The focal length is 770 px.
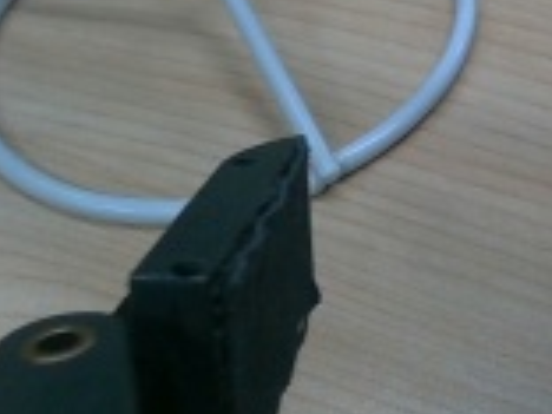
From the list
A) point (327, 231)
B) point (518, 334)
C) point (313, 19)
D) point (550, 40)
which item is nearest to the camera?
point (518, 334)

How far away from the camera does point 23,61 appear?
220 millimetres

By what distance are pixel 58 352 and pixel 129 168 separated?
0.397ft

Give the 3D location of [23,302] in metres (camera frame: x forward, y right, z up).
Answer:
(0.174, -0.049, -0.019)

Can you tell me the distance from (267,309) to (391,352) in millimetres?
72

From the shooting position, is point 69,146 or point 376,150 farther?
point 69,146

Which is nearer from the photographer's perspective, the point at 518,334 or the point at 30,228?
the point at 518,334

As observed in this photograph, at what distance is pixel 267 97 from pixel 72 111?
0.05 metres

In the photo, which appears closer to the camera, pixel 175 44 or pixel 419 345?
pixel 419 345

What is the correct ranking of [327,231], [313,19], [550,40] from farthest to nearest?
[313,19], [550,40], [327,231]

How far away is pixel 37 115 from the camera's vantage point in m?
0.21

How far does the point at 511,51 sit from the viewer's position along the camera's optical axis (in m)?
0.19

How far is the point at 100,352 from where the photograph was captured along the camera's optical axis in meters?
0.07

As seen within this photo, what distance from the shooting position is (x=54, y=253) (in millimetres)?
180

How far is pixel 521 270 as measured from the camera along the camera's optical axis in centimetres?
15.3

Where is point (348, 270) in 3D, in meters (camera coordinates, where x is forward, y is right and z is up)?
(0.162, 0.016, -0.013)

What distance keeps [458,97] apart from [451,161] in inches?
0.80

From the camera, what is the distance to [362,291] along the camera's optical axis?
0.519ft

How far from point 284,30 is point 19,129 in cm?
6.9

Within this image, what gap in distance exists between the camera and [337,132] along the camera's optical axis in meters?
0.18

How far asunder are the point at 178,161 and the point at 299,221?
97 mm

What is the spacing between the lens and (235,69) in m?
0.20

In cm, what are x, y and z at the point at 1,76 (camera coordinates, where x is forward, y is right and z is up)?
(21.8, -6.8, 3.5)
